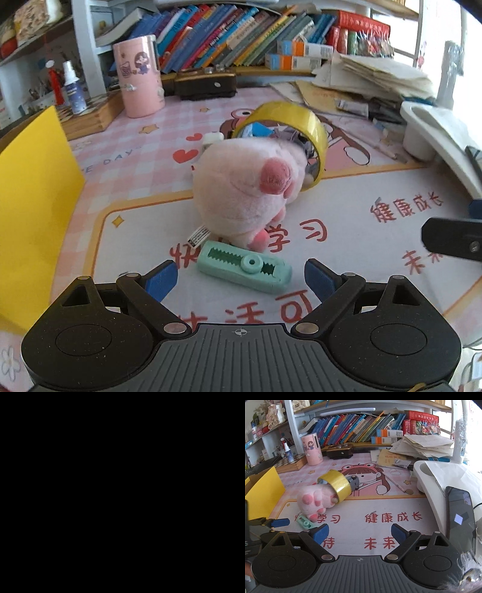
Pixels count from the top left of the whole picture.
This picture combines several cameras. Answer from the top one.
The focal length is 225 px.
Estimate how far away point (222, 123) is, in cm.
33.9
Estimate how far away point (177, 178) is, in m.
0.243
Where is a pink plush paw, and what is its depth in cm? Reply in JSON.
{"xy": [244, 193], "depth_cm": 13.5}
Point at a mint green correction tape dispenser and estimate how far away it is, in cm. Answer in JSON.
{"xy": [244, 270], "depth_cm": 14.7}
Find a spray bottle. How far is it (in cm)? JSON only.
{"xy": [74, 87], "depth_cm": 29.5}
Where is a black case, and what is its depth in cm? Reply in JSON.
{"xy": [205, 83], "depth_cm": 40.0}
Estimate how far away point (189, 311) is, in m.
0.142
